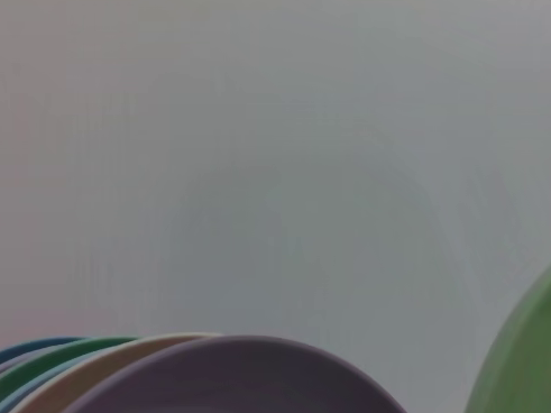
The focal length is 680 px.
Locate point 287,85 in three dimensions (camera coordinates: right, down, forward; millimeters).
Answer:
(8, -81, 458)

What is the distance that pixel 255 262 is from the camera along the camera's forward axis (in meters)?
0.435

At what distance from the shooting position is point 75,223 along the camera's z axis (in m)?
0.397

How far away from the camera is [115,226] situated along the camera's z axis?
0.406 m

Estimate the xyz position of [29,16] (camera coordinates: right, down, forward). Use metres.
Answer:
(-0.140, -0.109, 0.396)

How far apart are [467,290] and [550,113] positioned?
6.11 inches

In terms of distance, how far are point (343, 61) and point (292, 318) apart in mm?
180

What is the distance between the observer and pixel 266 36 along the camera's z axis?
45.6 centimetres

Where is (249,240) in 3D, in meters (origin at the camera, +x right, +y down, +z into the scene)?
(-0.017, 0.022, 0.435)

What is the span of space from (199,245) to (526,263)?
243 millimetres

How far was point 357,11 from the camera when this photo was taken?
48.2cm

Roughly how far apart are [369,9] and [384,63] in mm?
39

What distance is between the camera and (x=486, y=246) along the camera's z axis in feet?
1.616

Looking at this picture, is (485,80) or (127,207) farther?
(485,80)

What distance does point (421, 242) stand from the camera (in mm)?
477

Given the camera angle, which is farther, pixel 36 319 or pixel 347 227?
pixel 347 227

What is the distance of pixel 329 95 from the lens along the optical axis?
18.41 inches

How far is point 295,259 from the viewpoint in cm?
44.5

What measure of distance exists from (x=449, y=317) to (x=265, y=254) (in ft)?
0.458

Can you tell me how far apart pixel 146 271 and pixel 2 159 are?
102 mm
